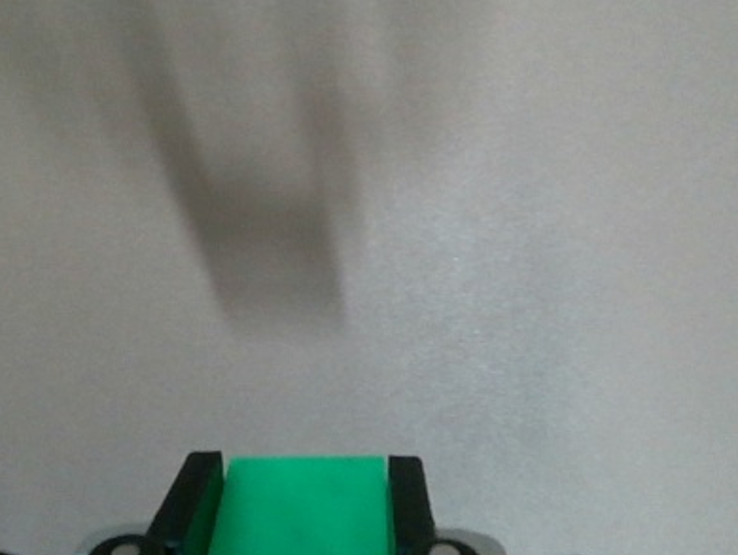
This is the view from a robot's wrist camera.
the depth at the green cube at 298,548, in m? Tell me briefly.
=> The green cube at 298,548 lies at roughly 0.138 m from the camera.
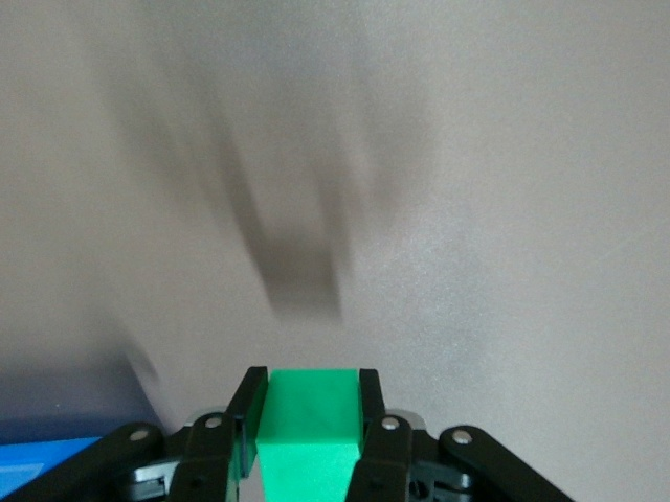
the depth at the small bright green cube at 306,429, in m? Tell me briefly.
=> The small bright green cube at 306,429 lies at roughly 0.133 m from the camera.
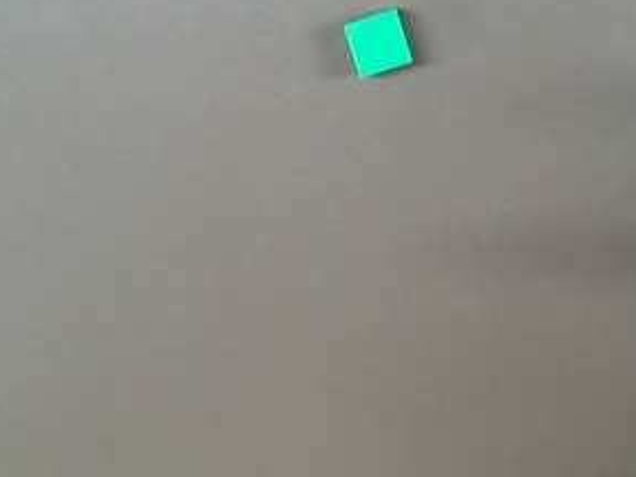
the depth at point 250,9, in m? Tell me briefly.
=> Point 250,9 lies at roughly 0.569 m from the camera.
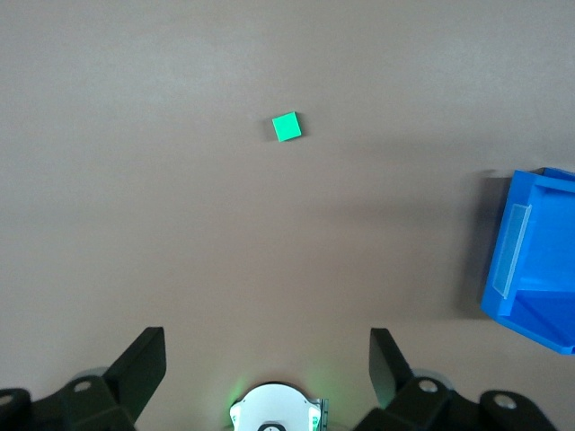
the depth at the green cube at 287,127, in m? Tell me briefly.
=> The green cube at 287,127 lies at roughly 0.512 m from the camera.
